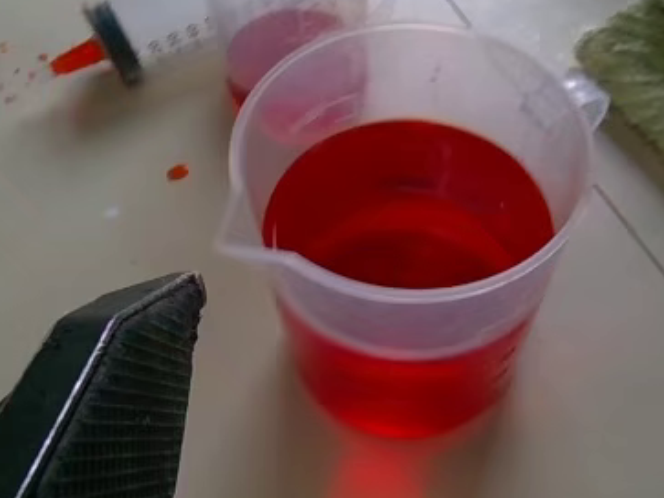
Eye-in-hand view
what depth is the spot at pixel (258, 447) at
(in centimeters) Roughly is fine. 26 cm.
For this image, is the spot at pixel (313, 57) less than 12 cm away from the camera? No.
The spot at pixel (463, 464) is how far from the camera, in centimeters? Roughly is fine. 25 cm.
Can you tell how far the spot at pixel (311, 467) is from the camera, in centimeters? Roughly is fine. 26 cm.
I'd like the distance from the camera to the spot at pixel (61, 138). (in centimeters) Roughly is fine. 34 cm.
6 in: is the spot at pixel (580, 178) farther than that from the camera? Yes.
